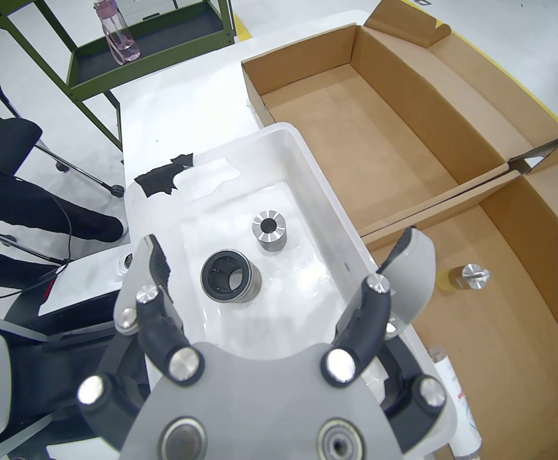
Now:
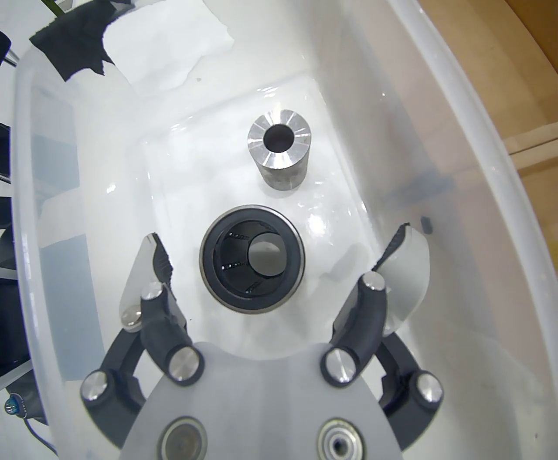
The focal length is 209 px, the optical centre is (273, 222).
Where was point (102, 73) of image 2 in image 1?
[170, 193]
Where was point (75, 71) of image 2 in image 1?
[154, 193]
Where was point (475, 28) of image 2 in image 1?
[380, 144]
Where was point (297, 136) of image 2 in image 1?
[278, 224]
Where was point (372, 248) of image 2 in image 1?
[331, 284]
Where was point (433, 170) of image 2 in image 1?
[341, 240]
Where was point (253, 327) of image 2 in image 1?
[259, 345]
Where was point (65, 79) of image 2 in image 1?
[147, 196]
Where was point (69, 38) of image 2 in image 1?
[155, 179]
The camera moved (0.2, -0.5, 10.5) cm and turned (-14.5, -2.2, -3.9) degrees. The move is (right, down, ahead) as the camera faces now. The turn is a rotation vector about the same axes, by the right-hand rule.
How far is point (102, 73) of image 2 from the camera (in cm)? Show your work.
Same point in image 1: (170, 193)
Lens distortion: too large to triangulate
Depth by eye ≈ 12.5 cm
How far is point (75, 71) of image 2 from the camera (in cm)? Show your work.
Same point in image 1: (154, 193)
Lens distortion: too large to triangulate
Depth by eye ≈ 11.8 cm
